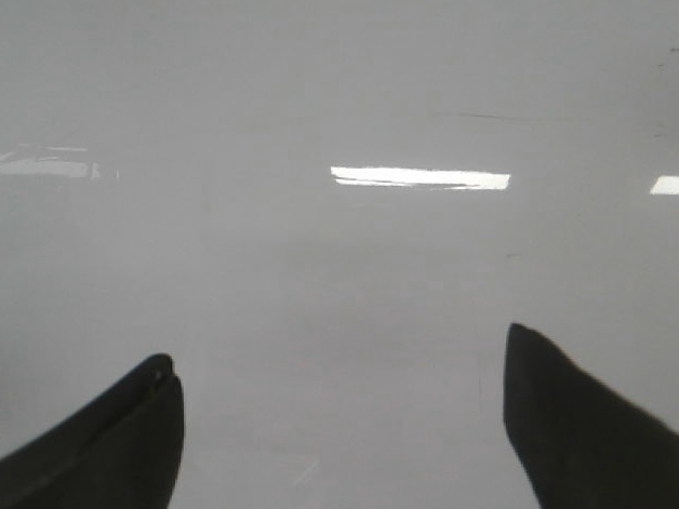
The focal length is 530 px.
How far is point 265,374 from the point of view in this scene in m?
0.410

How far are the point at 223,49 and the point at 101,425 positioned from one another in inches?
13.99

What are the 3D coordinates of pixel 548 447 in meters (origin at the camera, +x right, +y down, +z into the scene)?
(0.038, 0.035, 0.098)

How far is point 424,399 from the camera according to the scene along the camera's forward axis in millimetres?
402

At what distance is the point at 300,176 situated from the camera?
39.5 cm

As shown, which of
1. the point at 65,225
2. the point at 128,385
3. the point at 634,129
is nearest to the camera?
the point at 128,385

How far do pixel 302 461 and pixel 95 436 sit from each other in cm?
35.7

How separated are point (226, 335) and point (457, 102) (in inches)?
9.61

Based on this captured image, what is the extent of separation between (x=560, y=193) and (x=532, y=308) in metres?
0.085

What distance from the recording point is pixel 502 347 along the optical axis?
0.395 m

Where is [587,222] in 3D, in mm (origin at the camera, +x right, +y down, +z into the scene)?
(177, -23, 382)

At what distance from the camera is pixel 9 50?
0.396 metres

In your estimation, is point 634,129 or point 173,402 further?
point 634,129

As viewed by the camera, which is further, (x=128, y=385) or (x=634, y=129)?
(x=634, y=129)

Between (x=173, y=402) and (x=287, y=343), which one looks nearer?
(x=173, y=402)

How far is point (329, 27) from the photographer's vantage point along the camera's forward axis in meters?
0.383

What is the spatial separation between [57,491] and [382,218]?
0.335 metres

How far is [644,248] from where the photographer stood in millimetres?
381

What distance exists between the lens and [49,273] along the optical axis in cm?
41.4

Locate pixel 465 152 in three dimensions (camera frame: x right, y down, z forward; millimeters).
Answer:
(91, -73, 384)

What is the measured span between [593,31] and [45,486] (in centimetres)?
41.4

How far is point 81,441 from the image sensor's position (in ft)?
0.264

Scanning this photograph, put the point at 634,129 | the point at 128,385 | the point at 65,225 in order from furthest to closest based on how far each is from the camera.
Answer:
1. the point at 65,225
2. the point at 634,129
3. the point at 128,385
